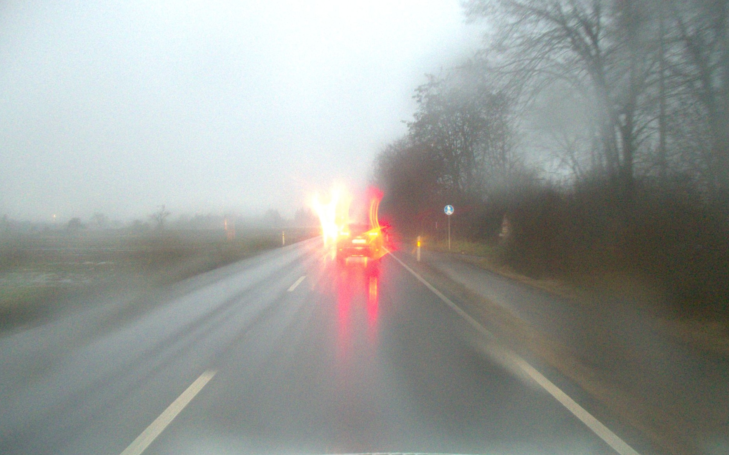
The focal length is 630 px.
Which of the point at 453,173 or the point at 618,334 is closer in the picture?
the point at 618,334

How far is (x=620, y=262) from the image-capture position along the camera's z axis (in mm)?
15579

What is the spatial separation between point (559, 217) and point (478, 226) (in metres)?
21.7

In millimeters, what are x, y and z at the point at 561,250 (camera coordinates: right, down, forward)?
(6616, 735, 20980)

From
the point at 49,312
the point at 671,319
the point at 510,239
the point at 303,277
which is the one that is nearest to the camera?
the point at 671,319

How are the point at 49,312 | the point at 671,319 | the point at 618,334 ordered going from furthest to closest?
the point at 49,312
the point at 671,319
the point at 618,334

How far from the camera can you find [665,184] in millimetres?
13633

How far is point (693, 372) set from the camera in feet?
24.7

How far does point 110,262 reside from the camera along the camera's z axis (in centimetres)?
4289

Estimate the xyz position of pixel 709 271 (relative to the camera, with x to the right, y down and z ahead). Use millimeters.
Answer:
(6146, 743, 11090)

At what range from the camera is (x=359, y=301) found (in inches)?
917

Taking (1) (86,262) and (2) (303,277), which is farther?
(1) (86,262)

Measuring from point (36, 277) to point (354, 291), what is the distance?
21517 millimetres

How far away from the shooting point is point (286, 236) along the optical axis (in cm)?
5095

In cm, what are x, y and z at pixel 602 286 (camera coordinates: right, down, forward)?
(631, 149, 1654)

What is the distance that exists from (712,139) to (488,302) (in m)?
5.46

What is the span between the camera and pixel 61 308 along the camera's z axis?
12961 mm

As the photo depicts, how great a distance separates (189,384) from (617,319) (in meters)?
8.98

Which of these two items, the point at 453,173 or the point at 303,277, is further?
the point at 453,173

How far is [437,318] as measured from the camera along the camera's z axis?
41072 millimetres

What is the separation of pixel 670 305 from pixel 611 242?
4.22 meters

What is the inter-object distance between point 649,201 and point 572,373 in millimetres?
8172

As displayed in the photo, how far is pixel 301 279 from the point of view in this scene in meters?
16.9
